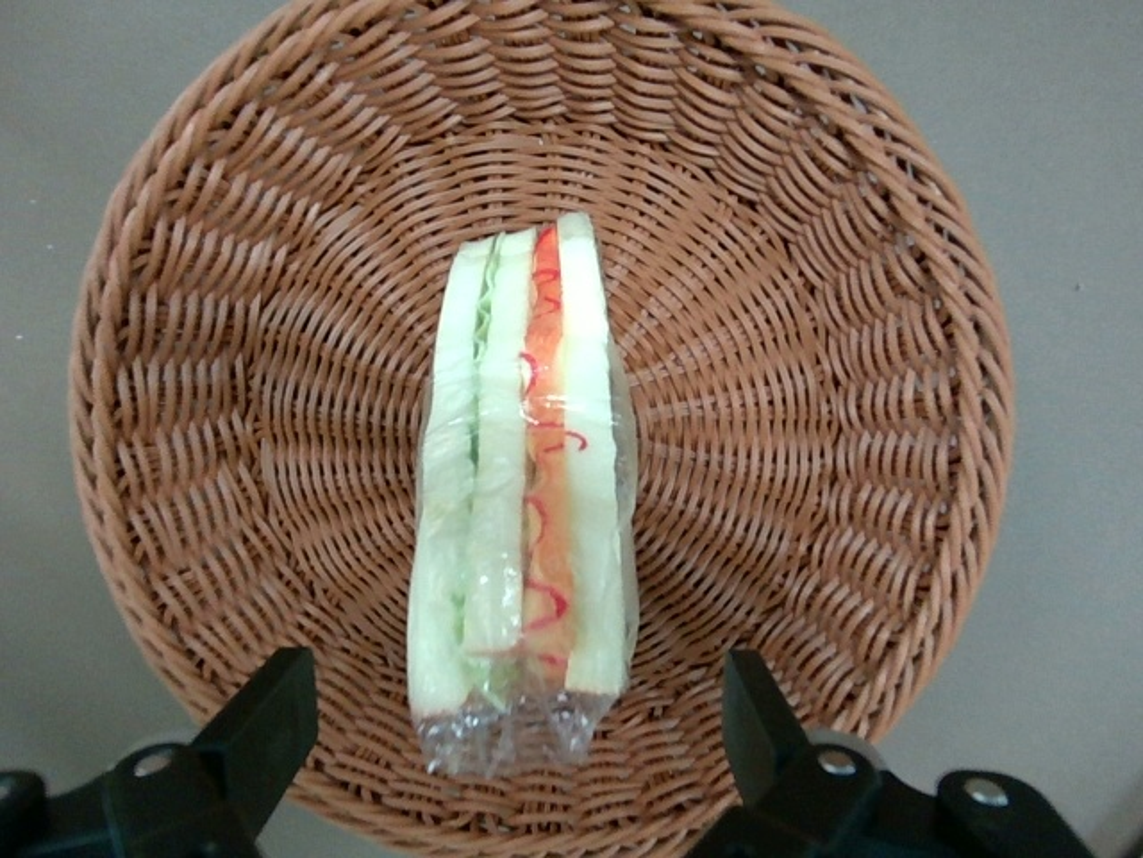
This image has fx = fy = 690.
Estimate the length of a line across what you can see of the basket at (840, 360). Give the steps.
Real size ≈ 29.1 cm
Opposite edges: (70, 428), (1011, 428)
Size in the image = 1011 − 70 = 941 px
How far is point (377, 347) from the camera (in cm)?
25.1
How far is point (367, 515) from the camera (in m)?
0.26
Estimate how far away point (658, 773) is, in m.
0.24
